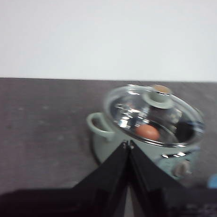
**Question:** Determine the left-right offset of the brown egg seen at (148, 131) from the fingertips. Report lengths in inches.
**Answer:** 1.9 inches right

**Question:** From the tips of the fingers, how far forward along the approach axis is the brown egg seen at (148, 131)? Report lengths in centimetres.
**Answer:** 34.2 centimetres

